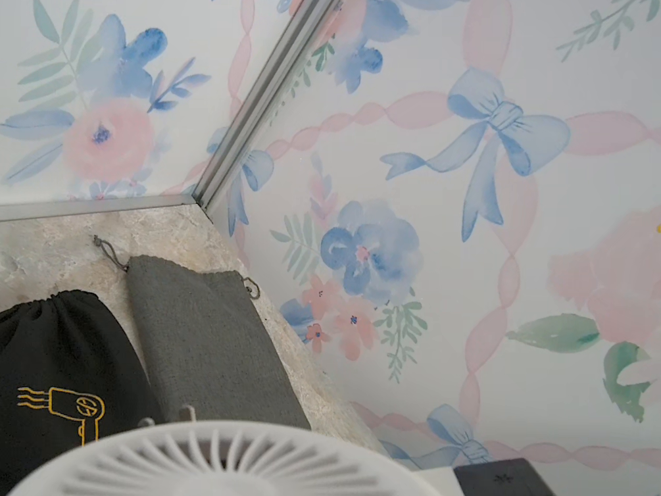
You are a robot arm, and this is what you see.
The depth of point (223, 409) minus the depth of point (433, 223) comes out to -7 inches.
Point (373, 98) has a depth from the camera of 26 inches.
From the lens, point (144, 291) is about 19 inches away.
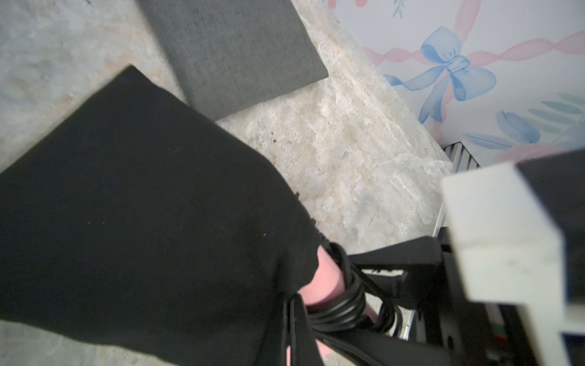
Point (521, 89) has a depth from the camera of 14 inches.
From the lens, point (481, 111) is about 16 inches away.
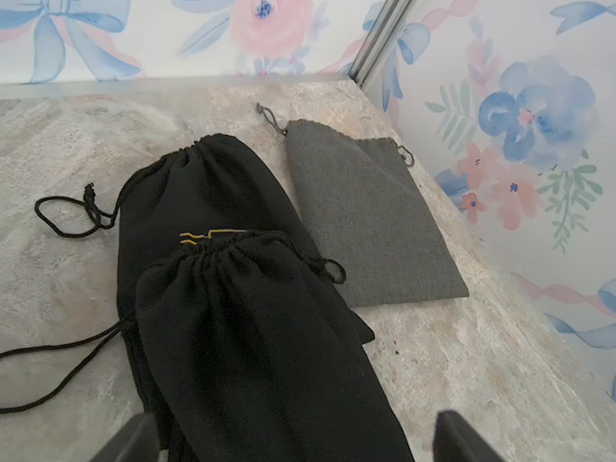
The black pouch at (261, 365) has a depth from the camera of 9 inches.
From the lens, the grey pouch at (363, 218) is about 18 inches away.
